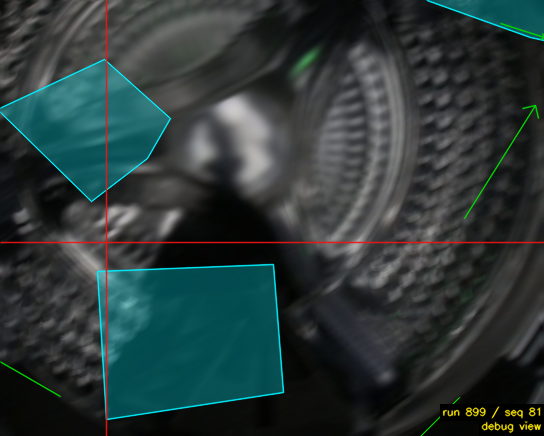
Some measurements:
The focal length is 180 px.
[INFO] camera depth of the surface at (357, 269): 0.269 m
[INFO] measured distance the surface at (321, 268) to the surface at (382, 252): 0.102 m
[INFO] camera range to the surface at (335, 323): 0.202 m
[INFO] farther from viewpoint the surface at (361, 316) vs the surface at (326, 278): the surface at (326, 278)
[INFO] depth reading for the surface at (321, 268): 0.244 m
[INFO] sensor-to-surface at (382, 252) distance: 0.246 m
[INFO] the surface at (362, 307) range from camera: 0.230 m
